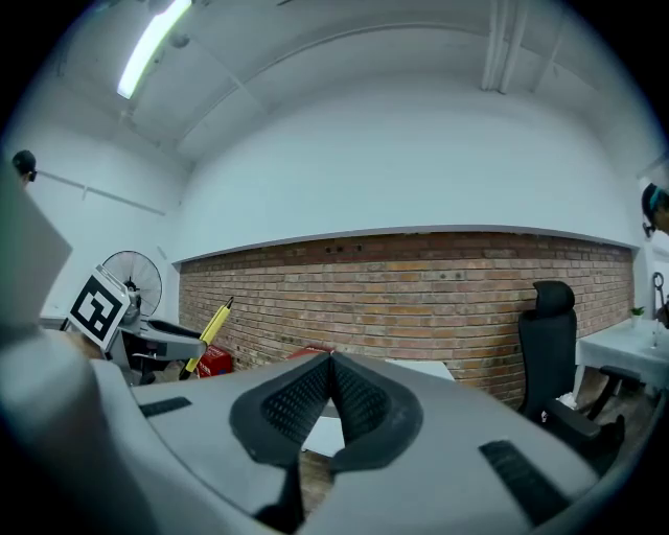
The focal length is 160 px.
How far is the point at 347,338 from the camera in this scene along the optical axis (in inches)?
32.73

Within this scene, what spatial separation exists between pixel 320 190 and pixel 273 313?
0.839 m

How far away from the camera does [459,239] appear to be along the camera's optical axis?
695mm

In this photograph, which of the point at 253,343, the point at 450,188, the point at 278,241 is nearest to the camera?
the point at 450,188

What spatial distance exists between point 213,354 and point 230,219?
1.117 meters

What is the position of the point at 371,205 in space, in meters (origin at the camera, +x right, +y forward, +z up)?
(0.175, 0.723, 0.311)

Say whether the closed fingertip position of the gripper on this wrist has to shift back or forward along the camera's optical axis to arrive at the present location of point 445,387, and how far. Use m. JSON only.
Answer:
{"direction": "back", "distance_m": 0.051}

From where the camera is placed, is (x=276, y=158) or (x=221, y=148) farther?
(x=221, y=148)

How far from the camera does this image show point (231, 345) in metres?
1.133

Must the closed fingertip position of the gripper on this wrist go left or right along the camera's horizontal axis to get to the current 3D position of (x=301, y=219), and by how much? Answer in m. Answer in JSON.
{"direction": "left", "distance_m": 0.181}

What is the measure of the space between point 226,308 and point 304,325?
76.3 cm

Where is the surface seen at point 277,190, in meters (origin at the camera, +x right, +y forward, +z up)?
(-0.372, 0.924, 0.509)

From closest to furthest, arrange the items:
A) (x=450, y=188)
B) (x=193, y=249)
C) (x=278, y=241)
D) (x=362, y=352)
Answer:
1. (x=450, y=188)
2. (x=362, y=352)
3. (x=278, y=241)
4. (x=193, y=249)

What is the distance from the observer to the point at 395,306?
2.531 feet

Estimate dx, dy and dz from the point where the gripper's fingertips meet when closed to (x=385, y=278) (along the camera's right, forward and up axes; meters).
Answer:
(0.270, 0.703, 0.005)

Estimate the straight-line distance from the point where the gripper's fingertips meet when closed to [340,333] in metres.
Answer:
0.805

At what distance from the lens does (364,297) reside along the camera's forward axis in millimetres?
834

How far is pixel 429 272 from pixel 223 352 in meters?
1.641

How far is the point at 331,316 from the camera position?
2.887 ft

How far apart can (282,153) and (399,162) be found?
80.5cm

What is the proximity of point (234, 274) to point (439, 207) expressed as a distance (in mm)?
1489

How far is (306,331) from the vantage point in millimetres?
918

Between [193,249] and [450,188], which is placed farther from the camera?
[193,249]

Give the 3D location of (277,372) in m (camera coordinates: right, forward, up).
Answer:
(-0.032, 0.075, -0.056)

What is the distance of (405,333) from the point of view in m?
0.735

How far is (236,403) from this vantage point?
44 millimetres

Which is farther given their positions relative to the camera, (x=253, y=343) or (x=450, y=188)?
(x=253, y=343)
